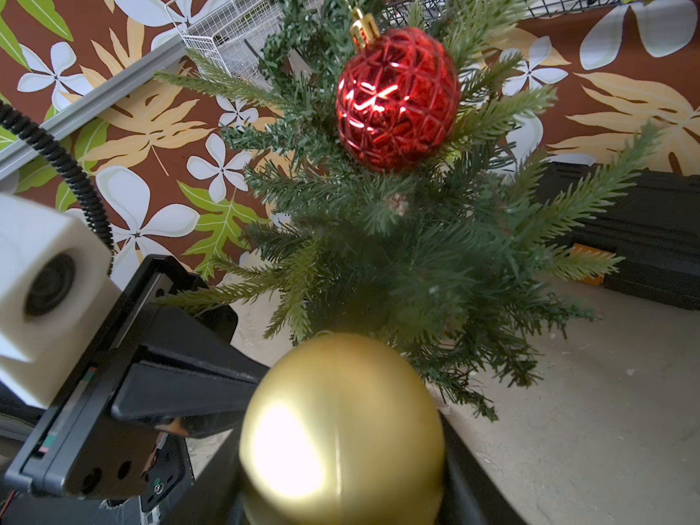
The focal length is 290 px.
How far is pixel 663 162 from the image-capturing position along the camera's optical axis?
0.417 m

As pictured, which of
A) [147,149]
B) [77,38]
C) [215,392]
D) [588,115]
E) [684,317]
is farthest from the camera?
[147,149]

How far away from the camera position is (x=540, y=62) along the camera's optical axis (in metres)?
0.439

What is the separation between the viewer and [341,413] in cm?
6.8

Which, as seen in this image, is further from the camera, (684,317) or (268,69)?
(684,317)

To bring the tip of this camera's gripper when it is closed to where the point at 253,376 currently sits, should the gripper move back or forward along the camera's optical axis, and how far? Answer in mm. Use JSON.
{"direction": "forward", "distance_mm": 34}

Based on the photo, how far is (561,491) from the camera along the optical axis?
28.5 cm

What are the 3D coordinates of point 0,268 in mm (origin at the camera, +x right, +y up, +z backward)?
(-81, -1, -65)

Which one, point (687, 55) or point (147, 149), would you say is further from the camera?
point (147, 149)

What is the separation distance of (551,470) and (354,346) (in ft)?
1.097

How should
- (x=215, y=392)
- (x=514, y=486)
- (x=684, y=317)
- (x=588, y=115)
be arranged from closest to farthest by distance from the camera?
(x=215, y=392)
(x=514, y=486)
(x=684, y=317)
(x=588, y=115)

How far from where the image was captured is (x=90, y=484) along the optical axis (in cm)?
10.9

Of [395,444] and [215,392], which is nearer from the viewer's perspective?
[395,444]

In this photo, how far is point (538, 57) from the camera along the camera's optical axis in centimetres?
43.7

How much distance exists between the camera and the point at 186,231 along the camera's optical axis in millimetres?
694

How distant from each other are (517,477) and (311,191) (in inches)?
12.94

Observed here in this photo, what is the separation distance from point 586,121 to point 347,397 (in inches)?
22.09

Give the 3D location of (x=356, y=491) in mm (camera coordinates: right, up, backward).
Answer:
(1, -45, -63)

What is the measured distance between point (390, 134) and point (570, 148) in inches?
20.32

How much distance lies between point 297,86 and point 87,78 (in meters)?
0.579

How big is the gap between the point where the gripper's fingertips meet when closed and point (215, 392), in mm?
60

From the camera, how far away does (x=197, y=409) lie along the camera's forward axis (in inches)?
4.67

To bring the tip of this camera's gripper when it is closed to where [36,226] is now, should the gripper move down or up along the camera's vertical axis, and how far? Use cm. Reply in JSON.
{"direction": "up", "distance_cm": 5.9}

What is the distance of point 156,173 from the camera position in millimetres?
614

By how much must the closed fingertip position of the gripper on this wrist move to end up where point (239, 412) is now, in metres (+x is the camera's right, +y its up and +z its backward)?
(-0.056, -0.023, -0.058)

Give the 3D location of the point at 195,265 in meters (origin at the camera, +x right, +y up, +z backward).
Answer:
(-0.396, -0.008, -0.737)

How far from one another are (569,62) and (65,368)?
23.36 inches
